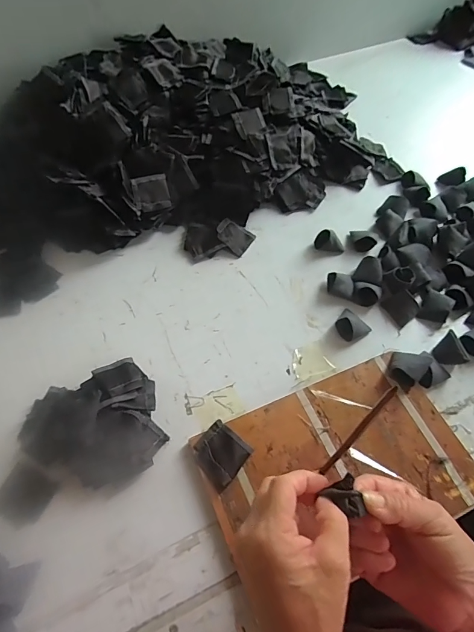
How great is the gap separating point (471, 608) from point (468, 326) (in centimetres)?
34.5

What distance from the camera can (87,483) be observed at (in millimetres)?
393

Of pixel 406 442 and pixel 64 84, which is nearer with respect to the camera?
pixel 406 442

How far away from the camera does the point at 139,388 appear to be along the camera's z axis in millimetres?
442

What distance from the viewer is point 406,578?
0.266 m

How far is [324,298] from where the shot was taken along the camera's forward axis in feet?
1.734

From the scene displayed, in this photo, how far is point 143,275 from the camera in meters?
0.545

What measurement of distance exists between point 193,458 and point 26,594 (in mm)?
190

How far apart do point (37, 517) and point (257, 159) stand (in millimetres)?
529

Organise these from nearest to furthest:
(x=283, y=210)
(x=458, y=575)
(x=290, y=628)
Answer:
(x=290, y=628) < (x=458, y=575) < (x=283, y=210)

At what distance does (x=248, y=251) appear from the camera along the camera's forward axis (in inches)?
22.48

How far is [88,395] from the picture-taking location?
1.358 ft

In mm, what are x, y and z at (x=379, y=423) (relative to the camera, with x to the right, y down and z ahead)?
(160, 120, 425)

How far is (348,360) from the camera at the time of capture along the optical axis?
478 mm

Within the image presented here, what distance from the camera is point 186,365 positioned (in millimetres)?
475

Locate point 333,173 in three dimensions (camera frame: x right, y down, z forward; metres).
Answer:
(0.163, -0.240, 0.638)

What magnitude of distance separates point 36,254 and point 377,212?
52.3cm

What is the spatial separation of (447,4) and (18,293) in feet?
3.588

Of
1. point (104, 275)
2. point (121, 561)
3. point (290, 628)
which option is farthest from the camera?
point (104, 275)

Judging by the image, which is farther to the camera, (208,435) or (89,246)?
(89,246)

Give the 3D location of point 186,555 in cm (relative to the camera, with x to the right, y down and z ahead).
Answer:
(-4.9, 23.3, 36.8)

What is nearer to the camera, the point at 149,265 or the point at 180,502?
the point at 180,502

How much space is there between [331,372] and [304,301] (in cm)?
11.1
